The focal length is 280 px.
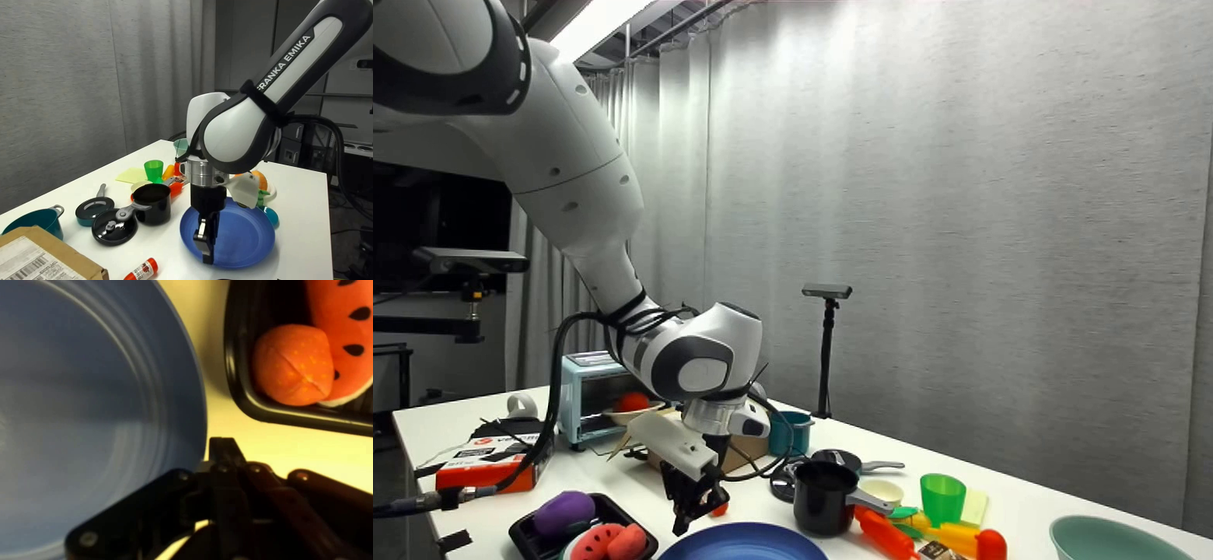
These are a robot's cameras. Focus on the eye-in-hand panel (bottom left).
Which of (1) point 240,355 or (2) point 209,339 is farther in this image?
(2) point 209,339

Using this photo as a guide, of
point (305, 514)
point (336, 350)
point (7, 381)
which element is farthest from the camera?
point (336, 350)

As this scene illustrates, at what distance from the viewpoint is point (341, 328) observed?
0.594 ft

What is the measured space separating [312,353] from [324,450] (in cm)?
11.4

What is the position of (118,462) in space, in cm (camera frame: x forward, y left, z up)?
(19.7, 4.8, -3.0)

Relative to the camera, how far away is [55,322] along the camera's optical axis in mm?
164

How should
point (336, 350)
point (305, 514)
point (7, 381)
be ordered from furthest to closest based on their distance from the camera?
point (336, 350)
point (7, 381)
point (305, 514)

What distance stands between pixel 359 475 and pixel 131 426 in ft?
0.708

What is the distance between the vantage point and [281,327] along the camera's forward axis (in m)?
0.181

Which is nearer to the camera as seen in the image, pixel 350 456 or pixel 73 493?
pixel 73 493

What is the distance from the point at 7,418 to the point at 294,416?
0.616 ft

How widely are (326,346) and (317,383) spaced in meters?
0.027

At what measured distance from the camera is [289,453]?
242 mm

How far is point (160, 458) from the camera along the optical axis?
0.195 m

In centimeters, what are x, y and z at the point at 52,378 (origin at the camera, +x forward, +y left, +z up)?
(17.4, 8.4, 2.6)

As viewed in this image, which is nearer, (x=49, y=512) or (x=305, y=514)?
(x=305, y=514)

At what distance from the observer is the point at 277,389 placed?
17.5cm

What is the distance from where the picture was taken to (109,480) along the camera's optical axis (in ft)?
0.652

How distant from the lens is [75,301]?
163 mm

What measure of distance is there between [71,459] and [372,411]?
0.793 ft

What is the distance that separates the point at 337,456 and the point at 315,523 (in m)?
0.192

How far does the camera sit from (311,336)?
0.577 feet

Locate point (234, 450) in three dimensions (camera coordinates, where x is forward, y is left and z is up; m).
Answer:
(0.149, -0.025, -0.016)
